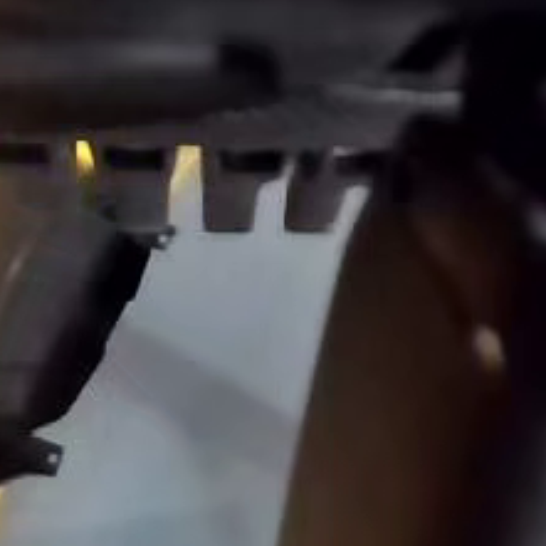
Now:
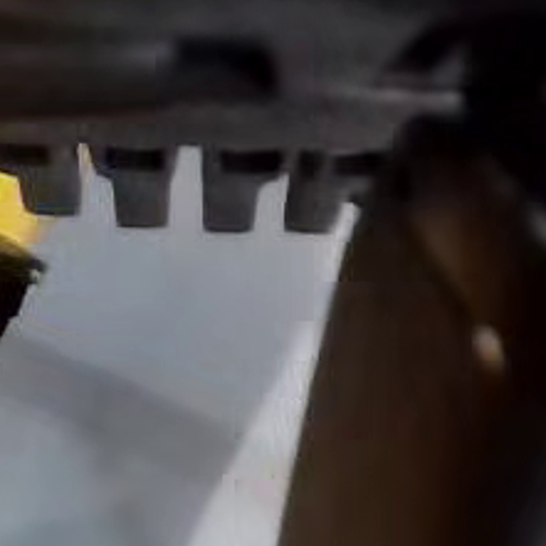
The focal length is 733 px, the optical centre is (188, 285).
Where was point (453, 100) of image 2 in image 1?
on the gripper
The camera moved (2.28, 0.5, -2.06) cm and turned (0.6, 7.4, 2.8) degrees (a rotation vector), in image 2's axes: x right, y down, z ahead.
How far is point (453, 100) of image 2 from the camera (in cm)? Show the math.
Match in image 1: it moves with the camera, so can't triangulate
Estimated depth: about 6.1 cm
